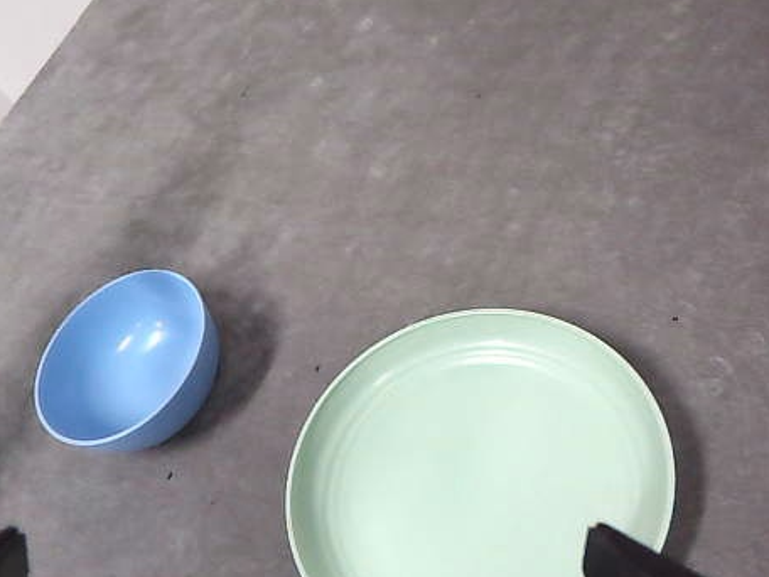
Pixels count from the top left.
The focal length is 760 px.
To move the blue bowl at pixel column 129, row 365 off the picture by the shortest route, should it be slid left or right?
left
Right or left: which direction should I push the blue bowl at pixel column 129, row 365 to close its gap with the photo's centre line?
right
